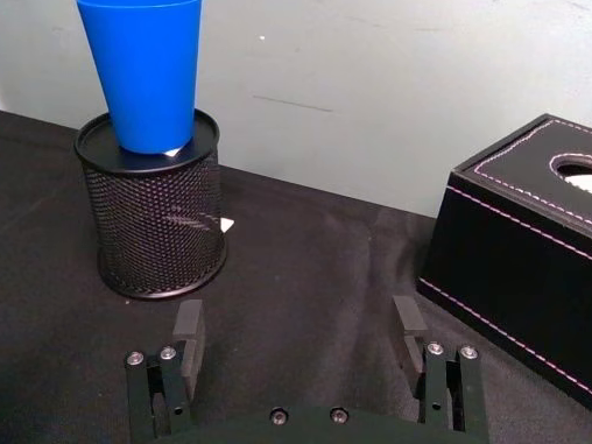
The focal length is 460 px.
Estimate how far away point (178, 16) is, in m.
0.219
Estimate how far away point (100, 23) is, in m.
0.216
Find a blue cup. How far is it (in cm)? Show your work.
Position in the image: (141, 27)
Opposite edges: (97, 69), (196, 69)
Apparent size = 196 - 97 = 99 px
Physical size ≈ 5.0 cm
Distance from the camera = focal length × physical size / apparent size = 460 × 5.0 / 99 = 23.2 cm
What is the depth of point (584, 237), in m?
0.208
